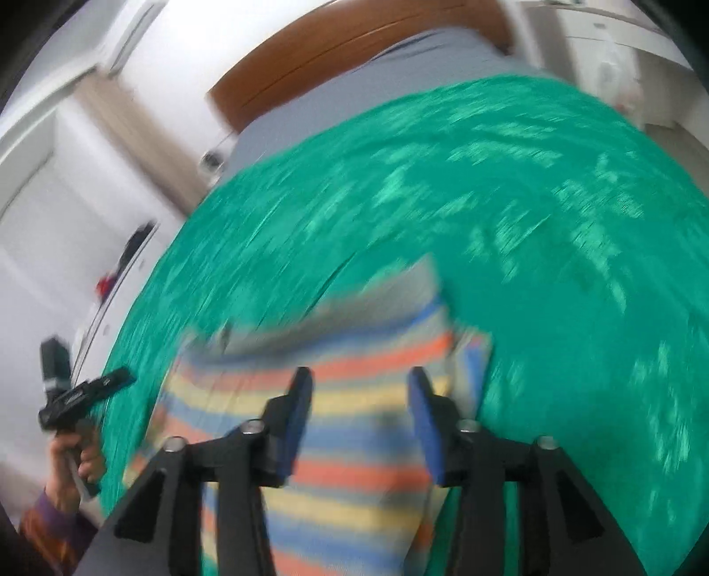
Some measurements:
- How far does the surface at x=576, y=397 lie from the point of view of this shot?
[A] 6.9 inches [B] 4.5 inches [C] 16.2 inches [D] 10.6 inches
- B
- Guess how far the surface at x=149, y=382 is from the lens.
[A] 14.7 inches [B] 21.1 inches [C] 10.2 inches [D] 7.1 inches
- A
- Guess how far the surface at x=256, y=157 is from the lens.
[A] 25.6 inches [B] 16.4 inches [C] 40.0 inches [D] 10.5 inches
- C
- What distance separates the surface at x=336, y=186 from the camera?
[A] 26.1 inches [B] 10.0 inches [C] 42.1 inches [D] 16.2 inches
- D
